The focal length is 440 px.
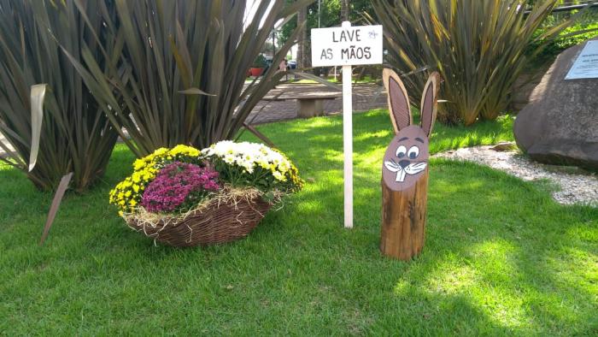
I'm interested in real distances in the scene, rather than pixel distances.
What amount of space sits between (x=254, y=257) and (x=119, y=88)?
4.98 ft

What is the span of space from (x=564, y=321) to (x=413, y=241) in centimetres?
84

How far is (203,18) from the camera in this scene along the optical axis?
307cm

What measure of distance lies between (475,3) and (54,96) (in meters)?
4.89

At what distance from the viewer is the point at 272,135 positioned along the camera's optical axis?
6.91 meters

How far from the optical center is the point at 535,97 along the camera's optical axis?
16.6ft

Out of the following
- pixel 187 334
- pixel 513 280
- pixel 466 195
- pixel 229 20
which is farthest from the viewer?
pixel 466 195

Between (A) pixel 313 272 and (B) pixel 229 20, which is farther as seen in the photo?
(B) pixel 229 20

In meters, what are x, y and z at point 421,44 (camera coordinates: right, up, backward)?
(1.77, 1.78, -6.38)

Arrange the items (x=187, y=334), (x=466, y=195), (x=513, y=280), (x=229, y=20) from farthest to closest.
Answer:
1. (x=466, y=195)
2. (x=229, y=20)
3. (x=513, y=280)
4. (x=187, y=334)

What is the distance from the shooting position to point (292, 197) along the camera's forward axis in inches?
149

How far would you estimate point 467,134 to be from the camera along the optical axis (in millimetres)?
5977

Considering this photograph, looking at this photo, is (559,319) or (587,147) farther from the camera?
(587,147)

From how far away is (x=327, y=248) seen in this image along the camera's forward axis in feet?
9.33

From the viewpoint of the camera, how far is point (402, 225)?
258 centimetres

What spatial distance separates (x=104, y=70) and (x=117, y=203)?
49.3 inches

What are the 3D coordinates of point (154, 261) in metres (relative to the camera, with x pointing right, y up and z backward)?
(-0.88, -0.56, -2.69)

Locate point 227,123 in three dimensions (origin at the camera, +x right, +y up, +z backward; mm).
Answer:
(-567, 356, -3520)

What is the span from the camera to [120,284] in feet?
8.13

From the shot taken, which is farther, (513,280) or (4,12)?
(4,12)

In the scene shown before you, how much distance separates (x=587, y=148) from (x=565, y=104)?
0.54 metres

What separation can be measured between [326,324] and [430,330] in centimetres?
48

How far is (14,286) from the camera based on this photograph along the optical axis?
2.46m
